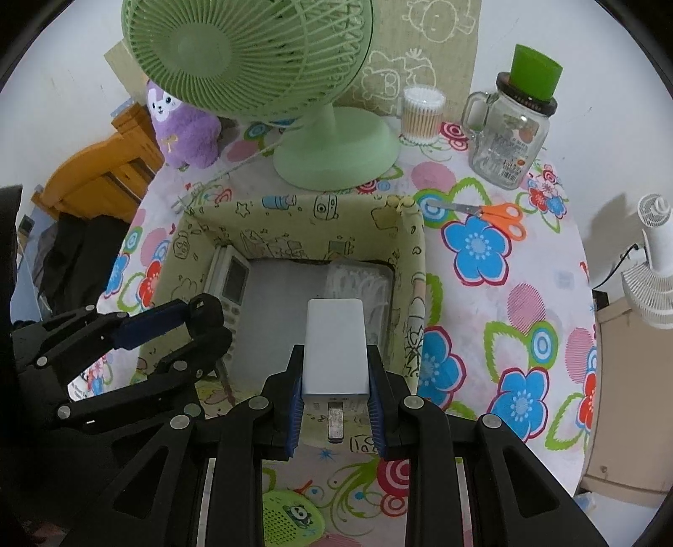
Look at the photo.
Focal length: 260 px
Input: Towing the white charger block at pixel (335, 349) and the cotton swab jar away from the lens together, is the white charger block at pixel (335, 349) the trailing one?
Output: Yes
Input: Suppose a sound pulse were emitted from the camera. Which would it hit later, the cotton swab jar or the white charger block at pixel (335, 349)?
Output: The cotton swab jar
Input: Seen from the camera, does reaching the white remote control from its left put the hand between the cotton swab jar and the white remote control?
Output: No
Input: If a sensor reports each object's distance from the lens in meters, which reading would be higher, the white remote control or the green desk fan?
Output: The white remote control
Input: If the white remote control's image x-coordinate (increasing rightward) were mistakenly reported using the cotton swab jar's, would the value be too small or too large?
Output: Too large
